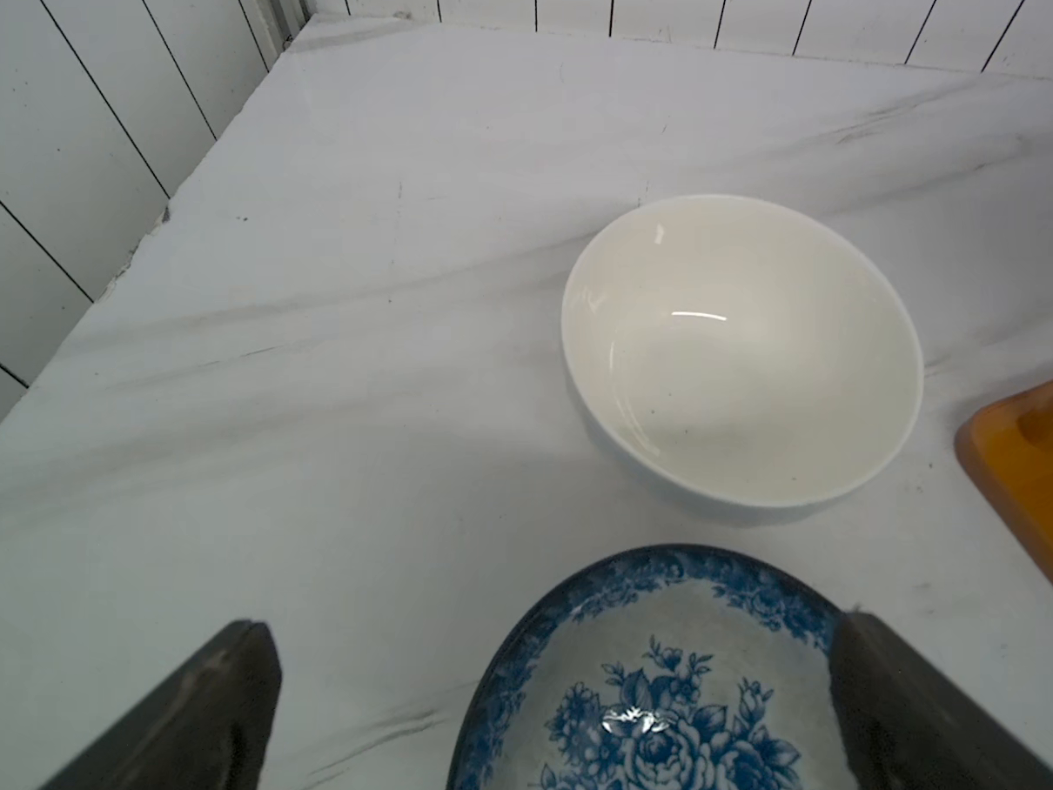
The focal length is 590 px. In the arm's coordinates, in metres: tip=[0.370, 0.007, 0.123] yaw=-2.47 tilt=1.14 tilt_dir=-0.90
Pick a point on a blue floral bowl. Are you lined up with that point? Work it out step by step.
Blue floral bowl: pixel (648, 713)
Spot straight below the gripper: (534, 704)
Offset right in the picture: about 0.034 m
Offset up in the picture: about 0.001 m
Picture right, in the arm's axes = (cos(yaw), sin(yaw)) = (cos(-2.47), sin(-2.47)) = (-0.783, -0.622)
Picture up, in the arm's axes = (-sin(yaw), cos(yaw)) = (0.622, -0.783)
Move = offset right * picture right + offset up * picture up = 0.034 * (-0.783, -0.622) + 0.001 * (0.622, -0.783) = (-0.026, -0.022) m
New position = tip + move = (0.370, 0.007) + (-0.026, -0.022) = (0.344, -0.015) m
Length of the move = sqrt((-0.026)^2 + (-0.022)^2) = 0.034 m
Lined up (within 0.02 m)? 0.034 >= 0.02, so no
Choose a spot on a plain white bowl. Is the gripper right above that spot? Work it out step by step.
Plain white bowl: pixel (735, 329)
Spot straight below the gripper: (534, 704)
Offset right in the picture: about 0.084 m
Offset up in the picture: about 0.127 m
Picture right, in the arm's axes = (cos(yaw), sin(yaw)) = (cos(-2.47), sin(-2.47)) = (-0.783, -0.622)
Picture up, in the arm's axes = (-sin(yaw), cos(yaw)) = (0.622, -0.783)
Move = offset right * picture right + offset up * picture up = 0.084 * (-0.783, -0.622) + 0.127 * (0.622, -0.783) = (0.013, -0.152) m
New position = tip + move = (0.370, 0.007) + (0.013, -0.152) = (0.383, -0.145) m
Length of the move = sqrt(0.013^2 + (-0.152)^2) = 0.153 m
Lined up (within 0.02 m)? 0.153 >= 0.02, so no
